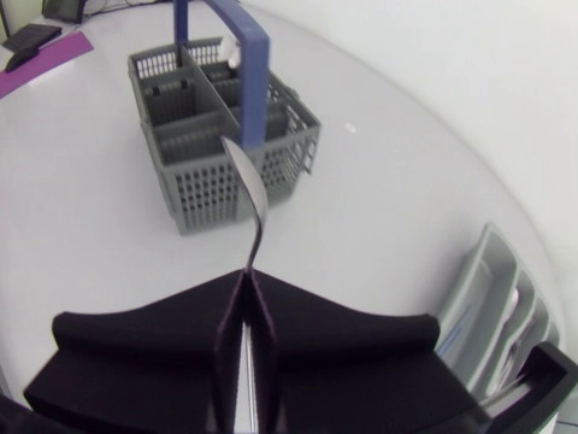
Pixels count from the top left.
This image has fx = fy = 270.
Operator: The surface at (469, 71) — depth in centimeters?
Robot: Roughly 44 centimetres.
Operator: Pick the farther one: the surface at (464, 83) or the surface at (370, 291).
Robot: The surface at (464, 83).
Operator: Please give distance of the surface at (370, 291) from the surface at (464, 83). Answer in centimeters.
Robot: Roughly 50 centimetres.
